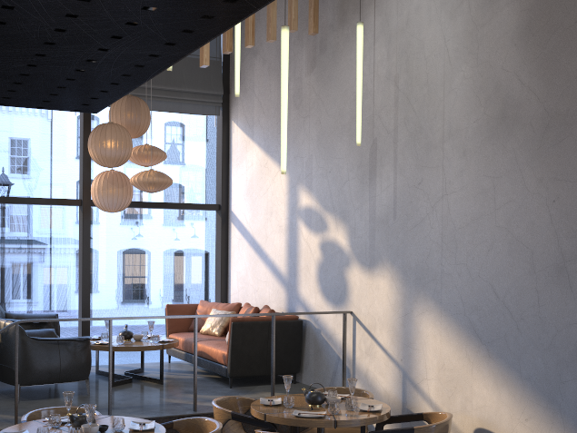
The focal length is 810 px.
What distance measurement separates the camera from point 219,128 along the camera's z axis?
1070cm

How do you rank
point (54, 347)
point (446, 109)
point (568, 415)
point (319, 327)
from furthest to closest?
point (319, 327)
point (54, 347)
point (446, 109)
point (568, 415)

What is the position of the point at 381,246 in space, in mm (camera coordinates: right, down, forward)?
(842, 275, 7353)

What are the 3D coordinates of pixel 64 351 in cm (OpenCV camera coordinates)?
(-212, 128, 751)

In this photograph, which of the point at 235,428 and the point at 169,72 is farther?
the point at 169,72

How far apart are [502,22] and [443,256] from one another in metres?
1.84

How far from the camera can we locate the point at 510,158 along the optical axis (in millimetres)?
5894

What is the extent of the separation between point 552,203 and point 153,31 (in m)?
4.71

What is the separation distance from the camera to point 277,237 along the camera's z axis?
365 inches

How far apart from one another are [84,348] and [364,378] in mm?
2696

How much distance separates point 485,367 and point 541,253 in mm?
1017

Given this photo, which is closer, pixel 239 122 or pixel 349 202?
pixel 349 202

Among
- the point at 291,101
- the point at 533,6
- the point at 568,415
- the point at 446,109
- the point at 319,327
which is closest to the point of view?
the point at 568,415

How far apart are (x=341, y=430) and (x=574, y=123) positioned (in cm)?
320

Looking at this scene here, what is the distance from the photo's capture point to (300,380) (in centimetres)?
868

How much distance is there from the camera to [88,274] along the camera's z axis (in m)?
9.75

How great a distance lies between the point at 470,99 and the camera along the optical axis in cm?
632

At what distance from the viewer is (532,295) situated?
5.64 meters

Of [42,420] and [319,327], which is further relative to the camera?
[319,327]

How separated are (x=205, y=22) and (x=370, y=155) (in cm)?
644

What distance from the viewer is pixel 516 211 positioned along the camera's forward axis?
5.81 metres

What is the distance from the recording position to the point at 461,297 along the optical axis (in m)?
6.32

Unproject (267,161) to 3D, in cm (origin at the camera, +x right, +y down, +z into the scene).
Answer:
(-25, -65, 958)
